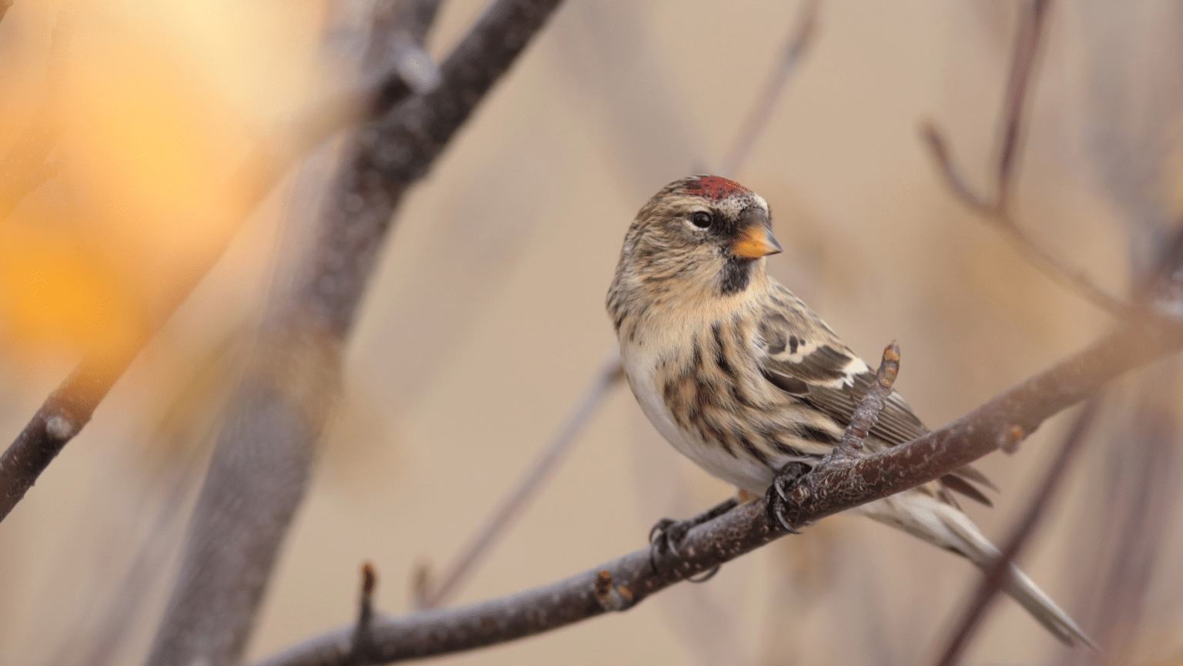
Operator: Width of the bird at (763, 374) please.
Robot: 2.2 inches or so.
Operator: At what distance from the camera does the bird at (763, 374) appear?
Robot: About 10.8 inches.
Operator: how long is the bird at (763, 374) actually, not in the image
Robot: Around 4.7 inches long.
